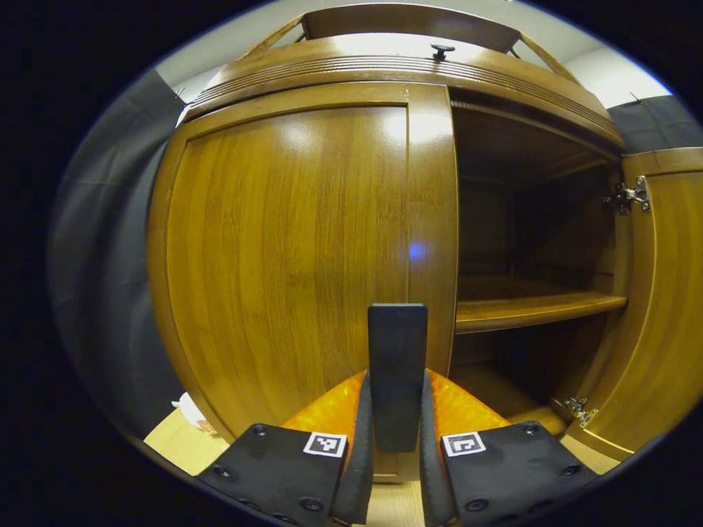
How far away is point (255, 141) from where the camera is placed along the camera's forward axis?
16.3 centimetres

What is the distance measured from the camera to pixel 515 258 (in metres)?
0.42

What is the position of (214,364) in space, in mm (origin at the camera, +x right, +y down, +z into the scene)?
(-143, 110, 186)

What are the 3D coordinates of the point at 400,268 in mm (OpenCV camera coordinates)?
(33, 4, 158)

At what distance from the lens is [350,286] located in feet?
0.54

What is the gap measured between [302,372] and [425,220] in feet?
0.55

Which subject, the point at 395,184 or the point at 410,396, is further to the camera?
the point at 395,184

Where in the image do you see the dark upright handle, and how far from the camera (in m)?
[398, 372], 0.111 m

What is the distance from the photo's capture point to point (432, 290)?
15.0 centimetres

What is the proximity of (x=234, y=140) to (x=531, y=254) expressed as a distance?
51.5cm

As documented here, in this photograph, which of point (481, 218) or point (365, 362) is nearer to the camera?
point (365, 362)

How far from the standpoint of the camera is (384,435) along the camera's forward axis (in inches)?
4.34

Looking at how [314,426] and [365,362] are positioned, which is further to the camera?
[365,362]

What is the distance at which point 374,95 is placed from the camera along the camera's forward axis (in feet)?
0.48

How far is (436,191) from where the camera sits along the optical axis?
0.15 m

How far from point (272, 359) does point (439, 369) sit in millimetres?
136

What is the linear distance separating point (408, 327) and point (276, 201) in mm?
135

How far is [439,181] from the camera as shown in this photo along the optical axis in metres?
0.15

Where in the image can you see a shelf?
[535, 309]
